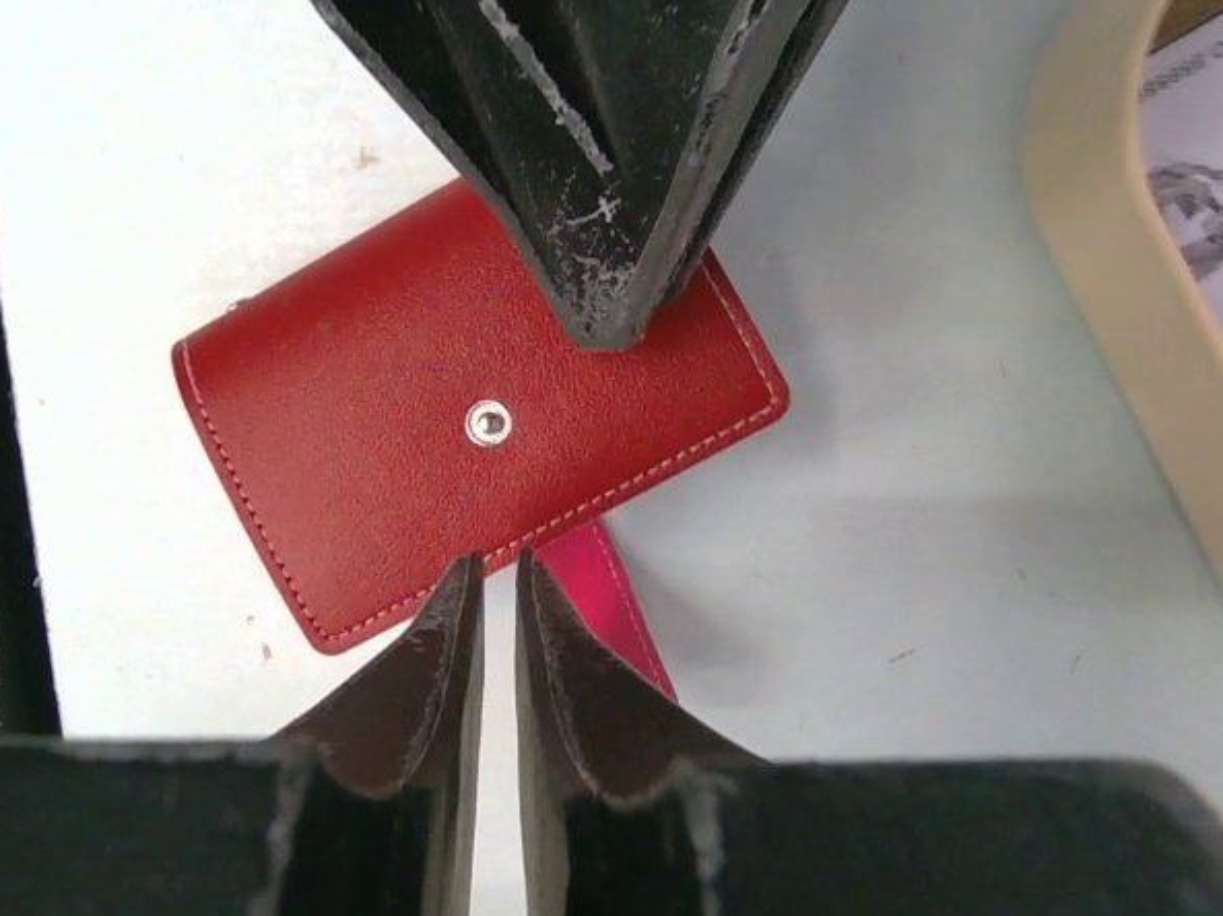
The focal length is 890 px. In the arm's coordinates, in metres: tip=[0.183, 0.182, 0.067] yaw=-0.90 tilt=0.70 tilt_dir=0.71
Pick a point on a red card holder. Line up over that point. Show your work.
Red card holder: at (423, 434)
Where the gripper would land: (502, 538)
Gap right in the picture ≈ -0.016 m
Gap up in the picture ≈ 0.020 m
Picture right, in the arm's axes = (cos(yaw), sin(yaw)) = (cos(-0.90), sin(-0.90)) = (0.622, -0.783)
Picture up, in the arm's axes = (-sin(yaw), cos(yaw)) = (0.783, 0.622)
Move = gap right · picture right + gap up · picture up = -0.016 · (0.622, -0.783) + 0.020 · (0.783, 0.622) = (0.006, 0.025) m
Target = tip + move = (0.183, 0.182) + (0.006, 0.025) = (0.189, 0.207) m
Distance to move = √(0.006² + 0.025²) = 0.026 m
Lined up before the move (within 0.02 m)? 0.026 ≥ 0.02, so no
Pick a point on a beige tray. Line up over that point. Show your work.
Beige tray: at (1207, 426)
Where the gripper would land: (502, 538)
Gap right in the picture ≈ 0.133 m
Gap up in the picture ≈ 0.022 m
Picture right, in the arm's axes = (cos(yaw), sin(yaw)) = (cos(-0.90), sin(-0.90)) = (0.622, -0.783)
Picture up, in the arm's axes = (-sin(yaw), cos(yaw)) = (0.783, 0.622)
Move = gap right · picture right + gap up · picture up = 0.133 · (0.622, -0.783) + 0.022 · (0.783, 0.622) = (0.100, -0.090) m
Target = tip + move = (0.183, 0.182) + (0.100, -0.090) = (0.283, 0.092) m
Distance to move = √(0.100² + (-0.090)²) = 0.135 m
Lined up before the move (within 0.02 m)? 0.135 ≥ 0.02, so no
